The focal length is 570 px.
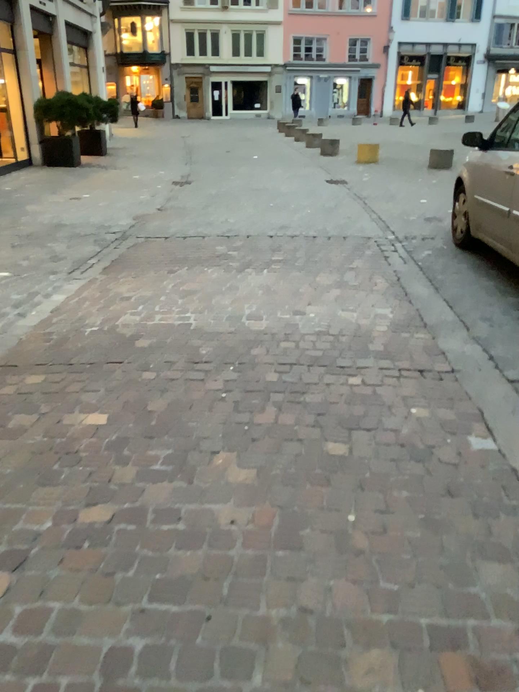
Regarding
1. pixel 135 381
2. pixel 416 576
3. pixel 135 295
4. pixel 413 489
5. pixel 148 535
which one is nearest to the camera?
pixel 416 576

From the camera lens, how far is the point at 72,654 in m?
1.45

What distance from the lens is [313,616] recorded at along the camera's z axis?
1562 mm

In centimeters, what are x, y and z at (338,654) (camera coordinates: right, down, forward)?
(20, 81, 146)

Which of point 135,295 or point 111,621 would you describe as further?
point 135,295

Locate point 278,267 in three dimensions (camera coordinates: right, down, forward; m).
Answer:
(0.17, -0.62, 4.96)

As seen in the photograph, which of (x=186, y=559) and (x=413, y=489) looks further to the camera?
(x=413, y=489)

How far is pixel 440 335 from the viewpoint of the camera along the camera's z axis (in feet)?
11.8

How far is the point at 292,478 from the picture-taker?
215 cm

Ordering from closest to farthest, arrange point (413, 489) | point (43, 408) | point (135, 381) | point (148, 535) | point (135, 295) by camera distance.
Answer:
point (148, 535) → point (413, 489) → point (43, 408) → point (135, 381) → point (135, 295)

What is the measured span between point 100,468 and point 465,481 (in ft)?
4.60

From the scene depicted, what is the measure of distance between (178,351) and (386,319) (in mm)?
1456

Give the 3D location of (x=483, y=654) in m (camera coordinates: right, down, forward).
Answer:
(0.58, 0.82, 1.47)

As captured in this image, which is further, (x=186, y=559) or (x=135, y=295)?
(x=135, y=295)

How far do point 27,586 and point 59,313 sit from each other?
2.56m

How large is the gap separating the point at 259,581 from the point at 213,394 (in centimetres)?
120

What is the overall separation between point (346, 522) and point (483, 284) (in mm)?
3282

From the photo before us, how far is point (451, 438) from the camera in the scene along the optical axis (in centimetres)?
247

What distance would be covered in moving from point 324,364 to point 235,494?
1243 millimetres

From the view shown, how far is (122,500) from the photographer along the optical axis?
6.63 ft

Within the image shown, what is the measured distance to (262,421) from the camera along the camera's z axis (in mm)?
2537

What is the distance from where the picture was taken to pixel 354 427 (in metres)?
2.53

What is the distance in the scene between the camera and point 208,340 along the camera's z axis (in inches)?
134
